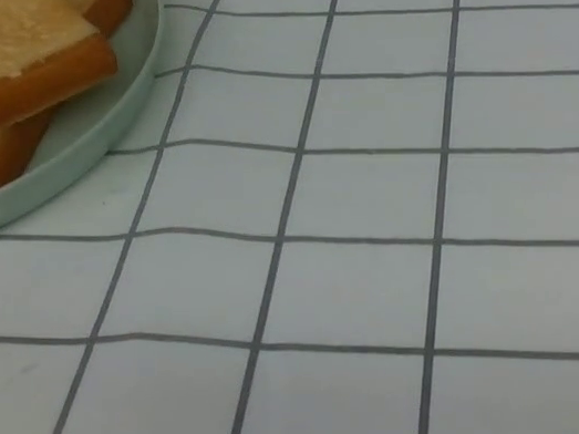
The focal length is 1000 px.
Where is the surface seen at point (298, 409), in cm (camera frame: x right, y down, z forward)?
(0.2, 5.0, 26.0)

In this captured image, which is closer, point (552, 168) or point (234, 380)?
point (234, 380)

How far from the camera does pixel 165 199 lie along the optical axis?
325 millimetres

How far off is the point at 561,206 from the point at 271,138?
0.099 m

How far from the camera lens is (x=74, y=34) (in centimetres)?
33.2

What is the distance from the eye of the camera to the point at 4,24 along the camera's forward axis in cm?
34.0

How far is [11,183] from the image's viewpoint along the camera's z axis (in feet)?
1.047

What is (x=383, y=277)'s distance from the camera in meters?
0.287

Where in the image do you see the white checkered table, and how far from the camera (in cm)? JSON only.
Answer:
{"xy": [493, 181], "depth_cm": 30.7}

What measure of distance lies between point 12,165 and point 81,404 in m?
0.099

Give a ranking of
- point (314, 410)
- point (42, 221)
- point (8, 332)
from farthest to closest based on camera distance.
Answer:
point (42, 221) > point (8, 332) > point (314, 410)

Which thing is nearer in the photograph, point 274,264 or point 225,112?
point 274,264

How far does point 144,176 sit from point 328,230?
69 millimetres

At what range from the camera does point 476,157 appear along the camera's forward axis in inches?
12.44

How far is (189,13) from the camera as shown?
0.399 metres

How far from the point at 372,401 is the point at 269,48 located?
163 mm

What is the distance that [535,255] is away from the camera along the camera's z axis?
0.284 m

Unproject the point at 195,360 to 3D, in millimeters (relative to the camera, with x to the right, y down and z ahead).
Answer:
(-26, 39, 277)
